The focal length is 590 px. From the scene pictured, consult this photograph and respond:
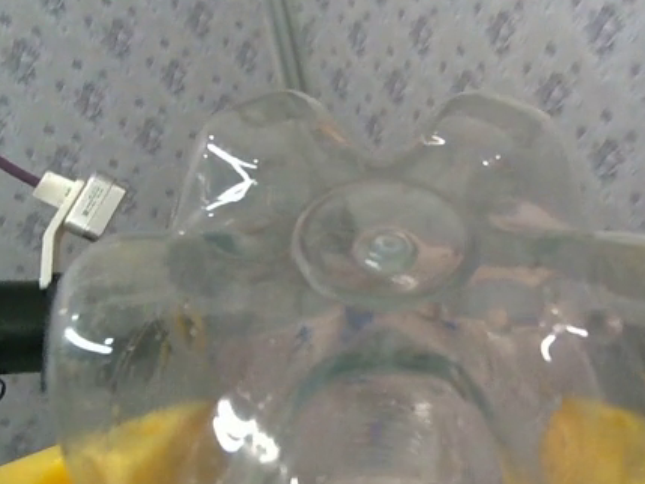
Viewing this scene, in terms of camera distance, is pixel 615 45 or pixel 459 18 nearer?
pixel 615 45

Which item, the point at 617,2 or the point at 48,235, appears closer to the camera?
the point at 48,235

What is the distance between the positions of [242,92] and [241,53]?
0.056 meters

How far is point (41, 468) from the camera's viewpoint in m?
0.075

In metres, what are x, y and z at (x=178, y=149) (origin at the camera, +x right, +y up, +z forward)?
(-0.199, 0.129, 0.829)

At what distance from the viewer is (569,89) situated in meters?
0.568

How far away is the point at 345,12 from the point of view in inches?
30.54

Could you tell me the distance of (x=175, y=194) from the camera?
0.843 metres

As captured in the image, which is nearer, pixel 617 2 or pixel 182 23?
pixel 617 2

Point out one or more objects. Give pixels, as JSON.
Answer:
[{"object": "clear bottle", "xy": [385, 340]}]

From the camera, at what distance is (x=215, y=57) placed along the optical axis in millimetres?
831

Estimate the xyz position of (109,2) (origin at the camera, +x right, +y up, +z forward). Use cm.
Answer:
(-26.4, 29.8, 73.1)

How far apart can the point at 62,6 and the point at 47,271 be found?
47.1cm

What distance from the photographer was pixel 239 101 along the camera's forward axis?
0.868 m

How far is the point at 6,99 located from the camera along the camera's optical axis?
2.278ft

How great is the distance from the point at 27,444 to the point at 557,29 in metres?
0.807

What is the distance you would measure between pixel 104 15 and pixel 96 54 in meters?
0.049

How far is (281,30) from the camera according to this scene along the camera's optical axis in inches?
33.94
